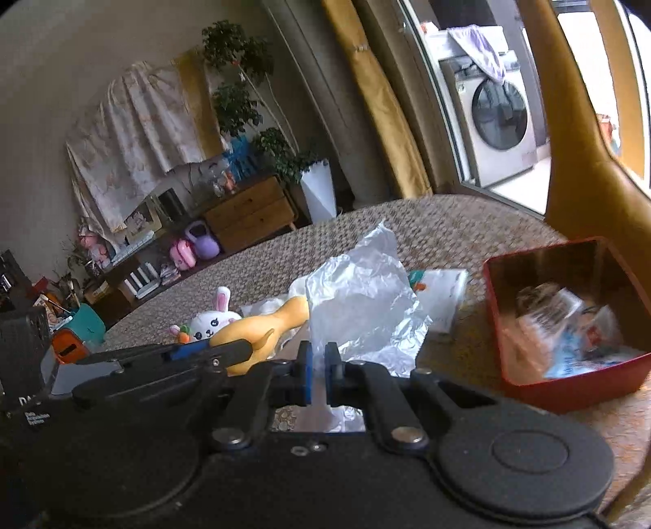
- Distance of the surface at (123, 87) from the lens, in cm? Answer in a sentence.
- The surface at (123, 87) lies at roughly 138.4 centimetres from the camera.
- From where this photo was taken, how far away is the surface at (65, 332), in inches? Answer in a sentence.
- Relative to the camera, the surface at (65, 332) sits at a depth of 24.6 inches.
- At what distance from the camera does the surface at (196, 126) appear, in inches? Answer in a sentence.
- The surface at (196, 126) lies at roughly 65.5 inches from the camera.
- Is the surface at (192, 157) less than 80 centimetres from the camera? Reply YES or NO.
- NO
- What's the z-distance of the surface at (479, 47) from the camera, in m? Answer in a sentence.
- From where the picture was taken, the surface at (479, 47) is about 1.175 metres away.
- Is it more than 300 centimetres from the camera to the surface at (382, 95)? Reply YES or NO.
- NO
